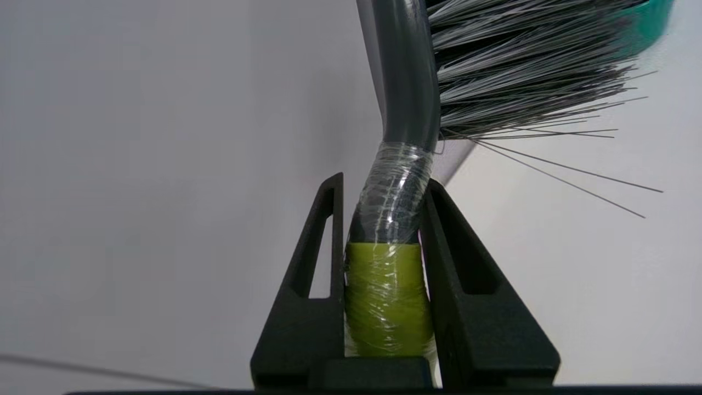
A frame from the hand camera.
Let me know the depth of the handle at column 387, row 296.
=> 0.090 m
Between the surface at column 638, row 114 and the handle at column 387, row 296, what's the distance?
=> 0.404 m
What's the length of the vector from the surface at column 45, row 95 to the surface at column 596, row 323?
=> 0.608 m
Is the surface at column 638, row 114 nearer the camera than the surface at column 23, row 243 is?
=> yep
How far does the surface at column 596, row 323 lie from the point of view of this shot?
=> 0.284 m
Depth estimate for the surface at column 32, row 192, please.
=> 0.411 m
What's the camera's distance to the surface at column 45, row 95?
=> 0.405 m
Based on this photo, what's the distance between the surface at column 74, row 97 and the surface at column 23, row 243?
=> 0.183 m
